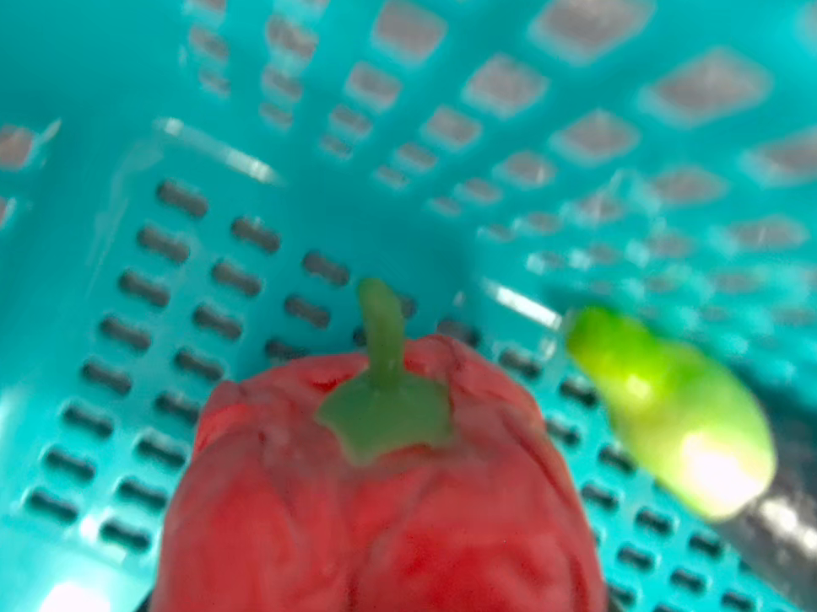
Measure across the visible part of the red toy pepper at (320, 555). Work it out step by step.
Real size ≈ 5.3 cm
Endpoints: (160, 555), (597, 555)
Size in the image = 597 − 160 = 437 px
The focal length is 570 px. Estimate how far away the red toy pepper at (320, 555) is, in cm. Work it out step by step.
Distance = focal length × real size ÷ size in the image = 570 × 5.3 ÷ 437 = 6.9 cm
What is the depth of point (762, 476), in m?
0.097
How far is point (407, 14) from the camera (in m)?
0.050
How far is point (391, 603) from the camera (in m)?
0.065
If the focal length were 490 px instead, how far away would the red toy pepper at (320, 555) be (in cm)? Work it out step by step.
Distance = focal length × real size ÷ size in the image = 490 × 5.3 ÷ 437 = 5.9 cm
